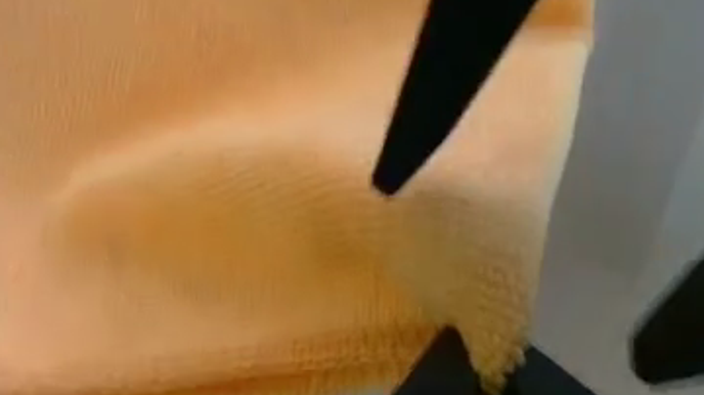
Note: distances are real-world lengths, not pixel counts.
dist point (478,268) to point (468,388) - 3.2 cm
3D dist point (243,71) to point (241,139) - 2.4 cm
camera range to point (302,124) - 16.8 cm
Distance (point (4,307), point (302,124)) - 8.7 cm
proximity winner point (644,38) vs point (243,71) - point (243,71)
